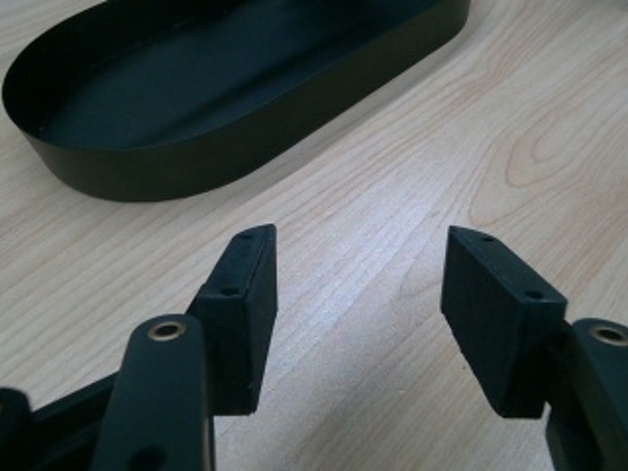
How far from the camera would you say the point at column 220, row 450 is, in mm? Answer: 129mm
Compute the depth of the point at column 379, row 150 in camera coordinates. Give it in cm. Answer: 20.4cm
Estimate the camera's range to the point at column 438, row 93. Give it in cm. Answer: 22.8cm
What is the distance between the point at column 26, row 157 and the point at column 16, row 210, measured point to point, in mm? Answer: 38mm
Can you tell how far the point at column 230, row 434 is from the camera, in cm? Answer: 13.1cm
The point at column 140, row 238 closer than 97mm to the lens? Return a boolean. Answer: False
